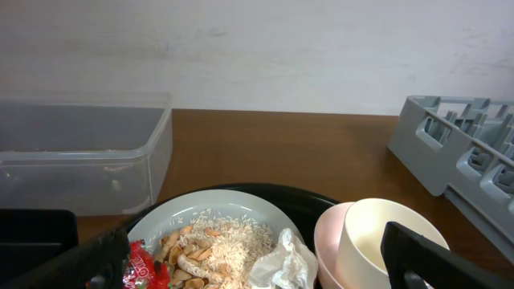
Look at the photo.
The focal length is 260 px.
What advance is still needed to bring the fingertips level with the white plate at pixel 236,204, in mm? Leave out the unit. 195
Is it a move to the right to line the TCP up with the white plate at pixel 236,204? No.
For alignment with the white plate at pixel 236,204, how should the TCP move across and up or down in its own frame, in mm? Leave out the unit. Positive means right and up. -27, -142
